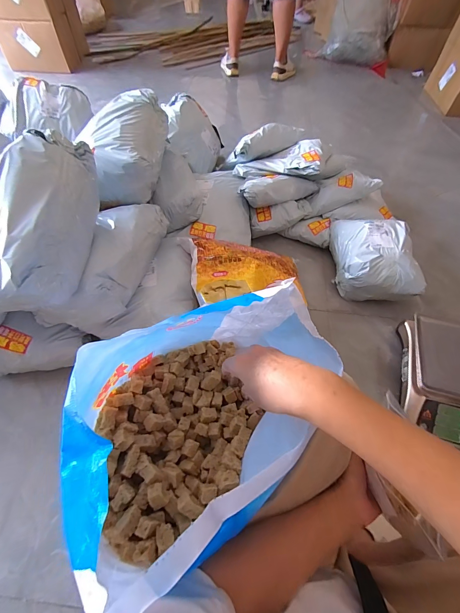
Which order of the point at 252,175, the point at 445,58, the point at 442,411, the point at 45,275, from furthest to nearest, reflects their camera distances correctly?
the point at 445,58 > the point at 252,175 > the point at 442,411 > the point at 45,275

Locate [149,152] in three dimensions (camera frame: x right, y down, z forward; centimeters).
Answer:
(-22.0, -42.3, 79.9)

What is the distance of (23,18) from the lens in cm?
162.1

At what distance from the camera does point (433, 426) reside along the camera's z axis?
76.9cm

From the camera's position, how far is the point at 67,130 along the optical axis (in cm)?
111.3

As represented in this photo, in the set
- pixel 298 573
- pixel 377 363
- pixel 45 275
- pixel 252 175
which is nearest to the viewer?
pixel 298 573

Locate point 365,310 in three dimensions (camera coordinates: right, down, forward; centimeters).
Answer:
(46.0, 1.2, 99.4)

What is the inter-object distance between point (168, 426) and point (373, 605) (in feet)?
1.08

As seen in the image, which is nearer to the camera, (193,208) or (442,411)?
(442,411)

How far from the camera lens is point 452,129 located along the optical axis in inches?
65.83

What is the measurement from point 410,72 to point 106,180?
2469 millimetres

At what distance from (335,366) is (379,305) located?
773mm

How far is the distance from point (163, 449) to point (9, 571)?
1.763 feet

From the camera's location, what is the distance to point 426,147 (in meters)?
1.69

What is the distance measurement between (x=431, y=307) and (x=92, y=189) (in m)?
1.12

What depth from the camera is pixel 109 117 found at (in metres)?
0.80

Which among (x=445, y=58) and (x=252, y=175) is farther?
(x=445, y=58)

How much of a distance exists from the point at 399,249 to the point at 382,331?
26.7 cm

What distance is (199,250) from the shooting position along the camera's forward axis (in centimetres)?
83.0

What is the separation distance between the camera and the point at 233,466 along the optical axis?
1.240 feet

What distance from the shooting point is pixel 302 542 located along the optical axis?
345 mm

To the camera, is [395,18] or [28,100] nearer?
[28,100]

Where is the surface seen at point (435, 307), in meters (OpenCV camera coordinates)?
(0.720, 0.003, 1.025)
